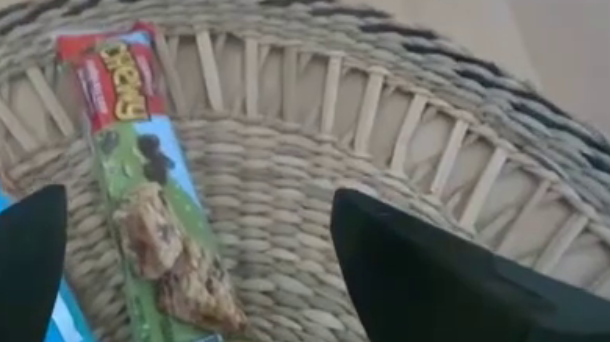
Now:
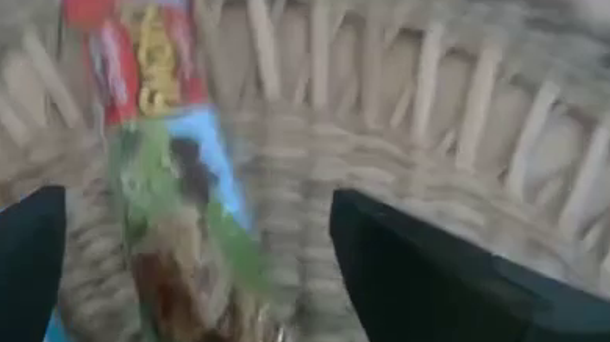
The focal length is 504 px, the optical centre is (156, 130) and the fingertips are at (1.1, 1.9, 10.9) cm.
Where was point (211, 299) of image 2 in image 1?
[170, 247]
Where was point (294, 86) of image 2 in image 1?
[233, 99]
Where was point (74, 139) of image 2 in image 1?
[68, 144]
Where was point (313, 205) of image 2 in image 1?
[249, 186]
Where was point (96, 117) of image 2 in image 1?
[84, 126]
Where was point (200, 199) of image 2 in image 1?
[163, 182]
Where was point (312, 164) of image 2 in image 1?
[247, 156]
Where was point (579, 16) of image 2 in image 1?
[441, 41]
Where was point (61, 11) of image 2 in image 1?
[56, 49]
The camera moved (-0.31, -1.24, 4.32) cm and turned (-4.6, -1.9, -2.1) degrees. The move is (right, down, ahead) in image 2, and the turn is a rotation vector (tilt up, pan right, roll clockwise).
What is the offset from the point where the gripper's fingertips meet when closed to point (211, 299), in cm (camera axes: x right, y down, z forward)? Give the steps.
In image 1: (170, 247)
Lens distortion: small
With the camera's turn undone = (170, 247) rotated by (4.6, 1.9, 2.1) degrees = (183, 206)
Shift in y = 206 - 299 = -93 px
Pixels from centre = 206 - 130 = 76 px
Depth = (focal length * move down - pixels from centre * move ahead) / shift = (504 * (-1.24) - 76 * 4.32) / (-93) = (-624.96 - 328.32) / (-93) = -953.28 / (-93) = 10.3 cm
Right of the camera = (x - centre x) * depth / focal length = (211 - 156) * 10.3 / 504 = 1.1 cm
Down from the camera = (y - centre y) * depth / focal length = (299 - 130) * 10.3 / 504 = 3.5 cm
Offset = (right, down, depth) - fingertips = (1.1, 3.5, 10.3) - (1.1, 1.9, 10.9) = (0.0, 1.6, -0.6) cm
Is that point where the fingertips would close? maybe
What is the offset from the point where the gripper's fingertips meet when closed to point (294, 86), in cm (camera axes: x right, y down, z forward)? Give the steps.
In image 1: (233, 99)
Lens distortion: small
With the camera's turn undone = (233, 99) rotated by (4.6, 1.9, 2.1) degrees = (253, 61)
Shift in x = 253 - 294 = -41 px
Pixels from centre = 253 - 156 = 97 px
Depth = (focal length * move right - pixels from centre * move ahead) / shift = (504 * (-0.31) - 97 * 4.32) / (-41) = (-156.24 - 419.04) / (-41) = -575.28 / (-41) = 14.0 cm
Right of the camera = (x - centre x) * depth / focal length = (294 - 156) * 14.0 / 504 = 3.8 cm
Down from the camera = (y - centre y) * depth / focal length = (86 - 130) * 14.0 / 504 = -1.2 cm
Offset = (right, down, depth) - fingertips = (3.8, -1.2, 14.0) - (1.1, 1.9, 10.9) = (2.7, -3.1, 3.1) cm
Is that point where the fingertips would close? no
